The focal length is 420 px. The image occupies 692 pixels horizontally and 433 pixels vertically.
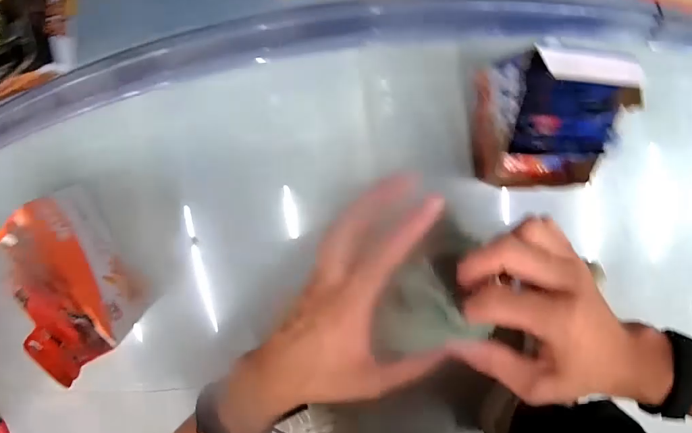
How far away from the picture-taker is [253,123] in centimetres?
44.2

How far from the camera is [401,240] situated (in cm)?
22.5

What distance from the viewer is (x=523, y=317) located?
19.3 centimetres

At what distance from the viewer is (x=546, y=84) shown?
12.93 inches

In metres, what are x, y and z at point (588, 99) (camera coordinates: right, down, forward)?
(0.229, -0.117, 0.340)

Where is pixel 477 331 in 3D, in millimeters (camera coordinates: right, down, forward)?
(71, 63, 214)

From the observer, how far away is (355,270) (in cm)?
24.2

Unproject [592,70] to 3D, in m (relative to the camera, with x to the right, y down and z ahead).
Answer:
(0.197, -0.124, 0.282)

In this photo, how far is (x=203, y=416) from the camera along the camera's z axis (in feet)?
0.90

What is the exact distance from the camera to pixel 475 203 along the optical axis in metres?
0.48

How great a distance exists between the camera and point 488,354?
0.21 metres

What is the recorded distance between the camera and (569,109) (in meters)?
0.34
